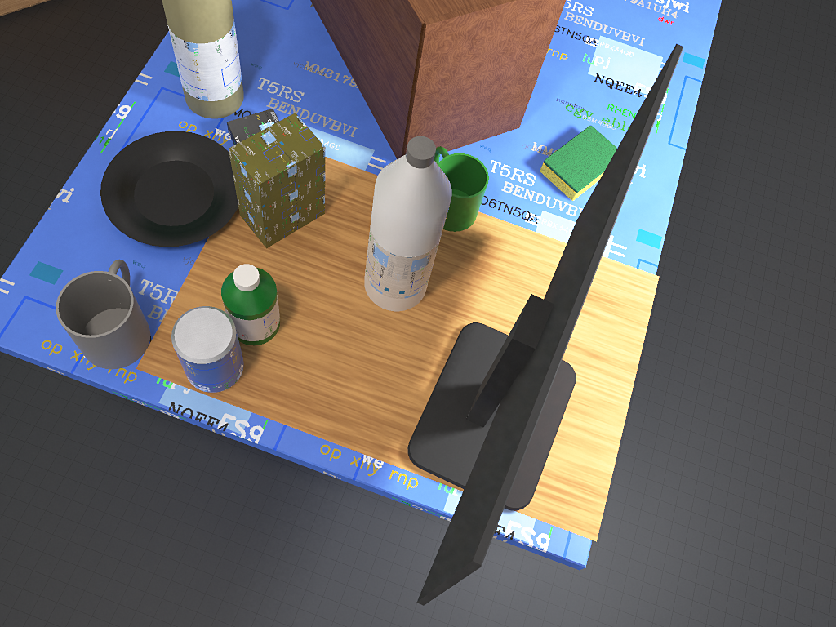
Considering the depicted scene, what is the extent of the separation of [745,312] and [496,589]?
0.975 meters

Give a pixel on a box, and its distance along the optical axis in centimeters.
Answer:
(279, 179), 97.2 centimeters

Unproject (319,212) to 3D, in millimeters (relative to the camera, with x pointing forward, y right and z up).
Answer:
(1114, -140, 144)

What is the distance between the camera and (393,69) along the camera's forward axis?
1061 millimetres

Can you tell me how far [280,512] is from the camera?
5.538 ft

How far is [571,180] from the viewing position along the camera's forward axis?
1168 mm

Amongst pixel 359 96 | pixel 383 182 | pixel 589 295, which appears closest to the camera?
pixel 383 182

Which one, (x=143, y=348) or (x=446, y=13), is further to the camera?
(x=143, y=348)

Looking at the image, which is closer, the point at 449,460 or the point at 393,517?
the point at 449,460

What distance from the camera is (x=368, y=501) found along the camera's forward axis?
1719mm

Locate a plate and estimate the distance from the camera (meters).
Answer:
[170,188], 1.112 meters

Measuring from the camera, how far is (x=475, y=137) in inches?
47.25

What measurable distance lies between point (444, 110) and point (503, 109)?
11.5cm

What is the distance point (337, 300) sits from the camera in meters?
1.073

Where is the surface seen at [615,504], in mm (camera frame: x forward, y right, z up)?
(1779, 451, -436)

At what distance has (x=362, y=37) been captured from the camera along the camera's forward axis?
113.1 centimetres

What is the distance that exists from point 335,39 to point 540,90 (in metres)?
0.341

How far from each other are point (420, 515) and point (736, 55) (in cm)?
173.1

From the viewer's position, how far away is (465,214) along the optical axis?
110.0 cm
